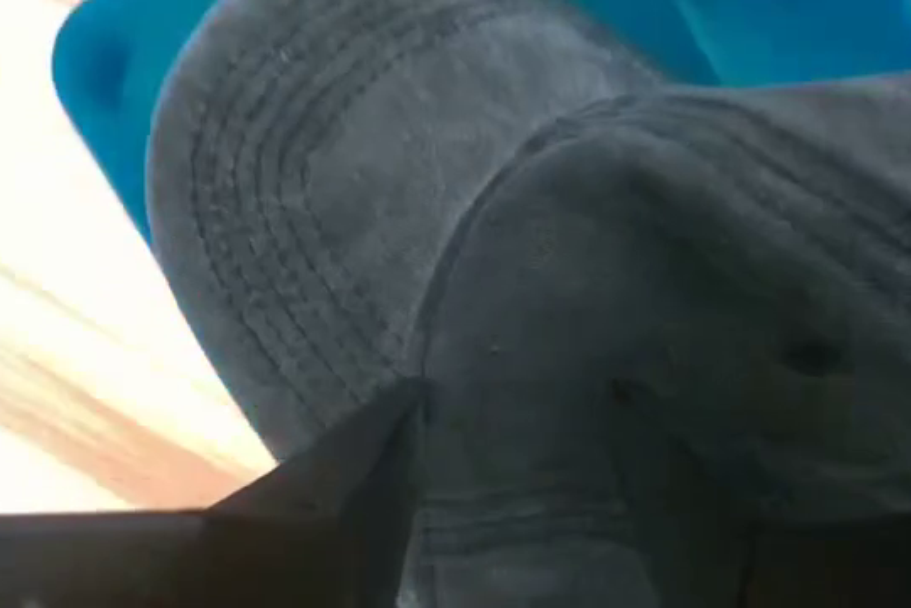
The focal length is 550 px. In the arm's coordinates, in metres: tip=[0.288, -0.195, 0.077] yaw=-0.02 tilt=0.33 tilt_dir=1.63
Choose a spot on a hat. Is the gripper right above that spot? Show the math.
Hat: at (609, 338)
Where the gripper would land: (519, 392)
Offset right in the picture ≈ 0.020 m
Offset up in the picture ≈ 0.011 m
Picture right, in the arm's axes = (cos(yaw), sin(yaw)) = (cos(-0.02), sin(-0.02)) = (1.000, -0.020)
Picture up, in the arm's axes = (-sin(yaw), cos(yaw)) = (0.020, 1.000)
Move = offset right * picture right + offset up * picture up = 0.020 * (1.000, -0.020) + 0.011 * (0.020, 1.000) = (0.020, 0.011) m
New position = tip + move = (0.288, -0.195) + (0.020, 0.011) = (0.308, -0.184) m
Length of the move = sqrt(0.020^2 + 0.011^2) = 0.023 m
Lined up (within 0.02 m)? 0.023 >= 0.02, so no
